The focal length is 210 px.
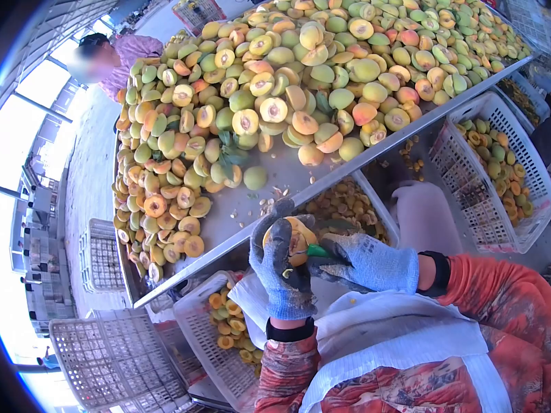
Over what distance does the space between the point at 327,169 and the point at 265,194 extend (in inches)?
6.29

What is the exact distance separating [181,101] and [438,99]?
2.299 feet

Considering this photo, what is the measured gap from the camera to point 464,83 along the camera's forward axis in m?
0.31

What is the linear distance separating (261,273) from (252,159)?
371 millimetres

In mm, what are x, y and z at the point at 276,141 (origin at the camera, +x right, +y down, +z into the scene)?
(1, -164, 519)

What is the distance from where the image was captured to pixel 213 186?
0.56 metres

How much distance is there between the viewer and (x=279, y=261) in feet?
0.76

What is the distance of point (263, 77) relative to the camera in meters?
0.43

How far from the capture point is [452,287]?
0.560ft

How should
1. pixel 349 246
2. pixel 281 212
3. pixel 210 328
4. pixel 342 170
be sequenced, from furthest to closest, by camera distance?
pixel 210 328, pixel 342 170, pixel 281 212, pixel 349 246

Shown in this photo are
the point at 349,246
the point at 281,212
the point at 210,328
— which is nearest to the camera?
the point at 349,246

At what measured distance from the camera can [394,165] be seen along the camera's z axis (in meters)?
0.80

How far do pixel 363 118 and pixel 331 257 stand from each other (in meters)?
0.33

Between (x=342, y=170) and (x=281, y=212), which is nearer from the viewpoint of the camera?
(x=281, y=212)

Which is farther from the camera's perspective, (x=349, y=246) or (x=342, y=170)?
(x=342, y=170)

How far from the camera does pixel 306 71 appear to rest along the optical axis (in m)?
0.48

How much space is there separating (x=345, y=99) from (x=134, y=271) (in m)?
0.91

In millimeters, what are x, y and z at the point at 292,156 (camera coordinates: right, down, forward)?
(41, -120, 504)

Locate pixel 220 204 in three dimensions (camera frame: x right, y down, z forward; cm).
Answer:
(-15.0, -0.5, 56.8)

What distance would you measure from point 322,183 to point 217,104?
362 mm

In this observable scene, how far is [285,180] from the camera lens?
50.4 cm

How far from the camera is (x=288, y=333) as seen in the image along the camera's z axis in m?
0.24
